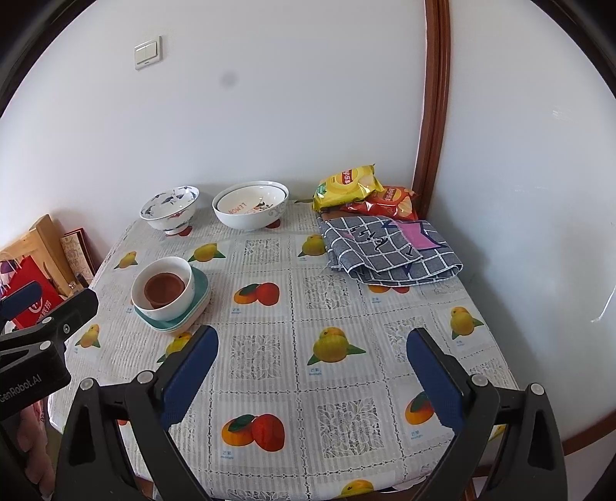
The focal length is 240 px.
- Can you estimate how far the point at (x=178, y=235) is from the point at (x=273, y=390)? Use millimetres. Digits only.
= 484
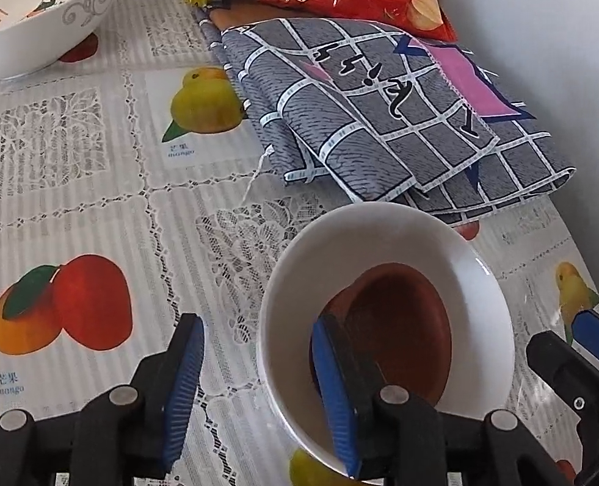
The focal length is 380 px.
- Can you estimate how far the point at (x=452, y=446) is from the point at (x=30, y=100)? Use millimetres. Digits only.
= 304
